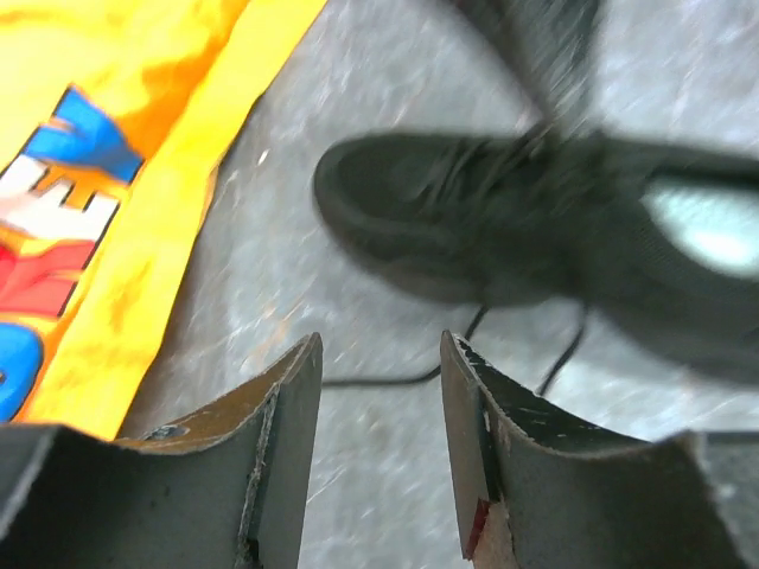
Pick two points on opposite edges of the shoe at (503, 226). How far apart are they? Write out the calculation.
True size ≈ 18.5 cm
Edge pixels: (314, 194), (697, 259)
Apparent size = sqrt((697 - 314)^2 + (259 - 194)^2) = 388 px
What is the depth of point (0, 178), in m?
0.251
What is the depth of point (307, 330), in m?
0.301
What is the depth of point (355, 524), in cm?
25.9
